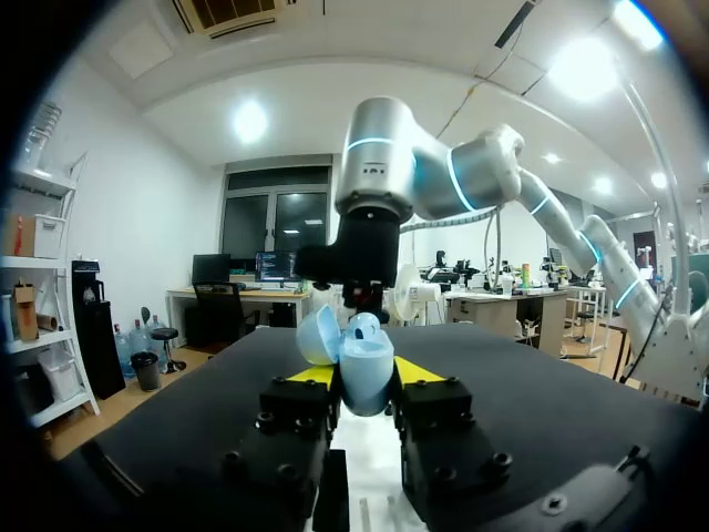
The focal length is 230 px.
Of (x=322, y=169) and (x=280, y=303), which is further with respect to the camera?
(x=322, y=169)

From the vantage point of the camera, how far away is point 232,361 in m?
0.371

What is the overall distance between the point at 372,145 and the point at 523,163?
11.194 ft

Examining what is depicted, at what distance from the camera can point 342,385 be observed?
0.110 meters

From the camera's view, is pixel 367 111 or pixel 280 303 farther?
pixel 280 303

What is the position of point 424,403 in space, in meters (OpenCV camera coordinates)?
(0.023, 0.050, 0.076)

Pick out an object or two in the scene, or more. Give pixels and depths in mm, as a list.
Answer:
- case (362, 371): 105 mm

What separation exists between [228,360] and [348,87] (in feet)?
6.670

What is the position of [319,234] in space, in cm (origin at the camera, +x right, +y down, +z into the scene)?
(-55.3, -44.7, 279.6)

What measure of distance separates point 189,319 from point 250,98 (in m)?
2.392

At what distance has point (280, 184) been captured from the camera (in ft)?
9.114

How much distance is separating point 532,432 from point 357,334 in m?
0.224

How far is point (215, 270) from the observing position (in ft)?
7.016

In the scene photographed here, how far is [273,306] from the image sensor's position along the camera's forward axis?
2.083 m

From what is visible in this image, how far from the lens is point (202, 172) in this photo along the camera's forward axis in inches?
89.42

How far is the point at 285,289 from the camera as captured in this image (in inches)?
84.92

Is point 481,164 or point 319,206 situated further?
point 319,206

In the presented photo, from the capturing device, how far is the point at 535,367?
302mm
